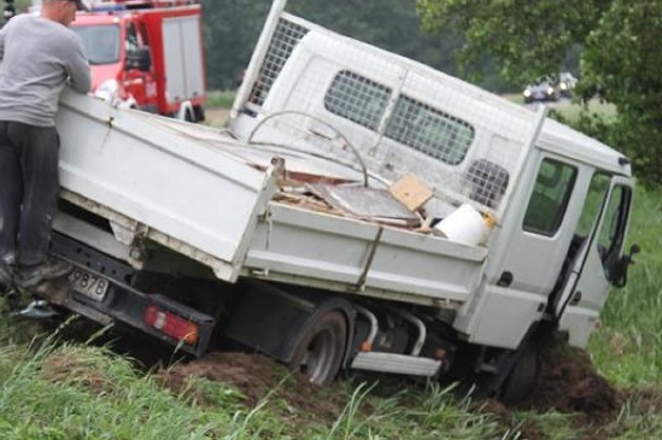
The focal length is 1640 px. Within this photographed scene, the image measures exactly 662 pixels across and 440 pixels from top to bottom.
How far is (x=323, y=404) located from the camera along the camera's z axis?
869 centimetres

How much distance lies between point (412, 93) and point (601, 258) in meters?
2.00

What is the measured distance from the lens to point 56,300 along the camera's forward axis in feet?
28.9

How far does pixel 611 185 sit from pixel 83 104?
4.34 metres

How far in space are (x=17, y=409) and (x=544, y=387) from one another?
5989 mm

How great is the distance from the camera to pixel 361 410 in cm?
914

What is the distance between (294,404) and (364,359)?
129 cm

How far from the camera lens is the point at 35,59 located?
8.74 meters

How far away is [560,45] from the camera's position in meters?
16.9

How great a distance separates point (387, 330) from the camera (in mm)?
9977

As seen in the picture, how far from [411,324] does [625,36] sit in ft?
18.7

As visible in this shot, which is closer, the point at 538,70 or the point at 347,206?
the point at 347,206

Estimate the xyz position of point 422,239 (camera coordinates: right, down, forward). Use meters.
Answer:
(0.53, 0.11, 9.41)

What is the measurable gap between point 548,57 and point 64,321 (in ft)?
29.3

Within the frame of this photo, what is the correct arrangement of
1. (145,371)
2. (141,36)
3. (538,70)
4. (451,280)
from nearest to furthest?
(145,371) → (451,280) → (538,70) → (141,36)

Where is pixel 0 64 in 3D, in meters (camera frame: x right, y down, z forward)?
(-1.83, -0.86, 9.06)

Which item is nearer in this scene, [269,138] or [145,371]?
[145,371]

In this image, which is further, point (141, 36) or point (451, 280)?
point (141, 36)

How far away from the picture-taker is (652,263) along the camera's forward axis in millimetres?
17128

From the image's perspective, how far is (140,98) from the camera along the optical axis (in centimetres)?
2572

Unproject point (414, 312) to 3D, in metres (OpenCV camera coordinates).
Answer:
(0.52, 0.58, 10.30)

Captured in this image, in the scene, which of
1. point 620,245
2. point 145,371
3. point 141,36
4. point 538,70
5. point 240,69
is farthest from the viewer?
point 240,69

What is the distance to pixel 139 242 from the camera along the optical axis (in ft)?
27.6
